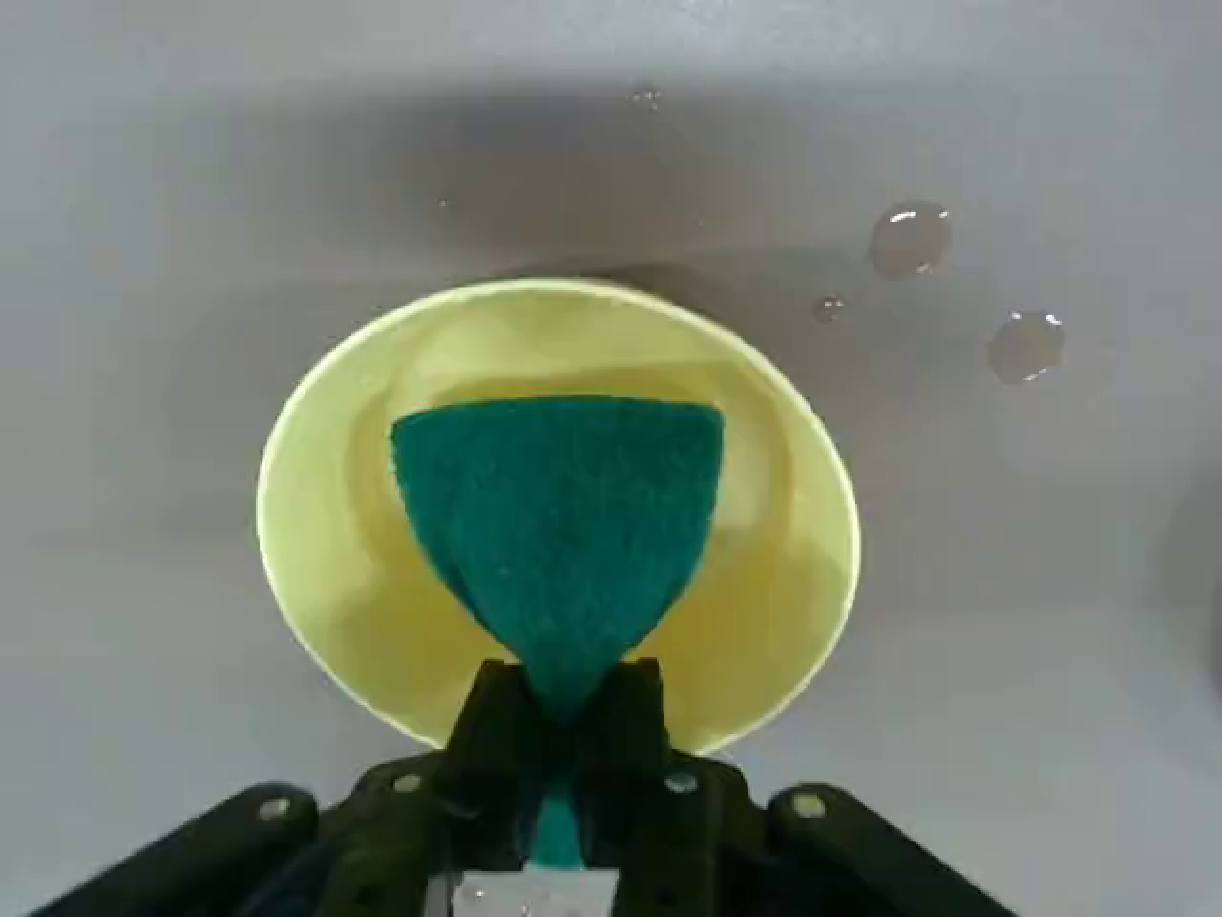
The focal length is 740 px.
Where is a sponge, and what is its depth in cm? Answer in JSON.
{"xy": [562, 511], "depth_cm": 12.9}
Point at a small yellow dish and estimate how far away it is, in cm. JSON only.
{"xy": [753, 629], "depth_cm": 17.1}
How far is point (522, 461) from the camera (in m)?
0.131
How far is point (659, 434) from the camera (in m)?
0.132
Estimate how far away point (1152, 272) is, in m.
0.162
